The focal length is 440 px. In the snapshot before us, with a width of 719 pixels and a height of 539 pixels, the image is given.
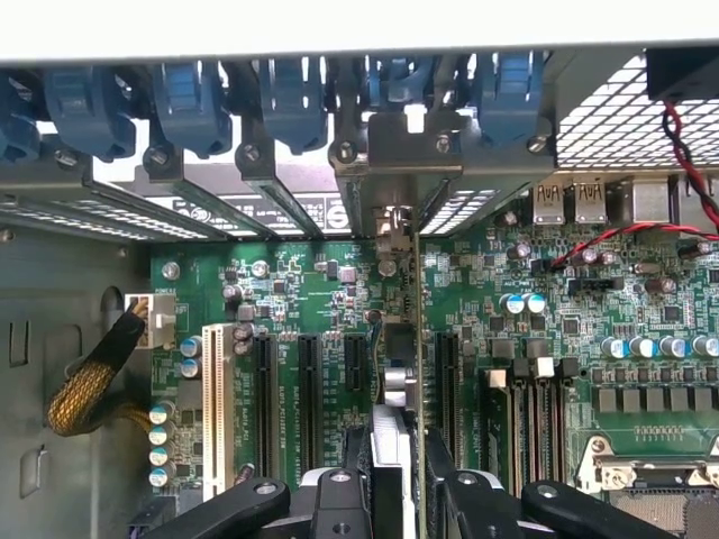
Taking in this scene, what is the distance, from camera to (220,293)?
20.5 cm

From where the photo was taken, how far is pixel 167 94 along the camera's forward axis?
3.17 inches

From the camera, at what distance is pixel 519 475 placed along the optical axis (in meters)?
0.20

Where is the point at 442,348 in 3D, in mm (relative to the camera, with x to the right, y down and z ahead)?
(37, 33, 196)

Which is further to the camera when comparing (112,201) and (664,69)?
(112,201)

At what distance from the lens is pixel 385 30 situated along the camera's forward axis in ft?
0.17

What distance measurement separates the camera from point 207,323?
0.20 meters

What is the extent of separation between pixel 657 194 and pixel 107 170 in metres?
0.19

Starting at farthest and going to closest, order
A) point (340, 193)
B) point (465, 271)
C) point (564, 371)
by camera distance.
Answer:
1. point (465, 271)
2. point (564, 371)
3. point (340, 193)

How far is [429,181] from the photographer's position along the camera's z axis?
0.337 feet

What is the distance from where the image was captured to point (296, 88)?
0.08 m

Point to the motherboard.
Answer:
(539,337)

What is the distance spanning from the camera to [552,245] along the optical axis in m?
0.20

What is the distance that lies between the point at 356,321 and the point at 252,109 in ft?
0.41

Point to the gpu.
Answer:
(419, 337)

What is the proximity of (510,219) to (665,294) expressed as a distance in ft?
0.27

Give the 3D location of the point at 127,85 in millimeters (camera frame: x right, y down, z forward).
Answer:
(-47, -38, 89)

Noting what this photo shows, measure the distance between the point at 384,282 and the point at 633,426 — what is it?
0.13m

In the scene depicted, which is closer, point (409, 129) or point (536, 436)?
point (409, 129)
